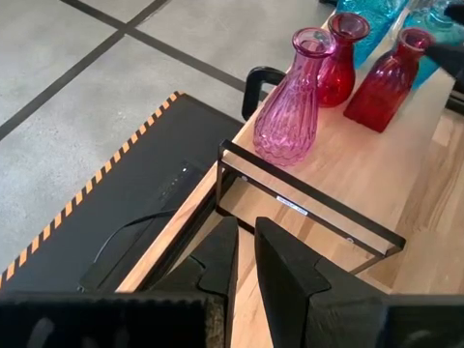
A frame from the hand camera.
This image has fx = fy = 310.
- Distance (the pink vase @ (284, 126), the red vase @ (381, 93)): 4.9 inches
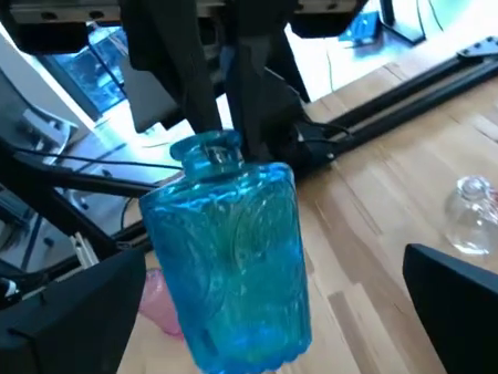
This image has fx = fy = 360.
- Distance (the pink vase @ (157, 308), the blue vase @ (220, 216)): 14.3 inches
